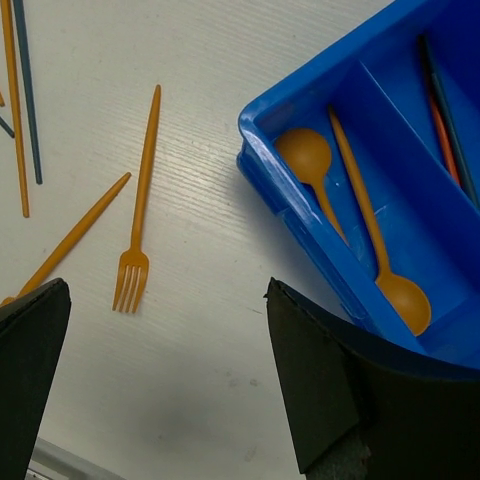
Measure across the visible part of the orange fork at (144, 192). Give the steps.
Actual size ≈ 17.9 cm
Opposite edges: (127, 312), (160, 85)
Size in the image = √((160 - 127)² + (312 - 85)²) = 229 px
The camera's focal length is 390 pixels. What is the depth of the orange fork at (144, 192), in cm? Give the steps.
Depth = focal length × actual size / size in the image = 390 × 17.9 / 229 = 30.5 cm
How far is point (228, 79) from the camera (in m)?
0.306
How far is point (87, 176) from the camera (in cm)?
31.0
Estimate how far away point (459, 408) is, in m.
0.048
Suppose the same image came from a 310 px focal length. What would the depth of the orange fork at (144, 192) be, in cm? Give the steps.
Depth = focal length × actual size / size in the image = 310 × 17.9 / 229 = 24.2 cm
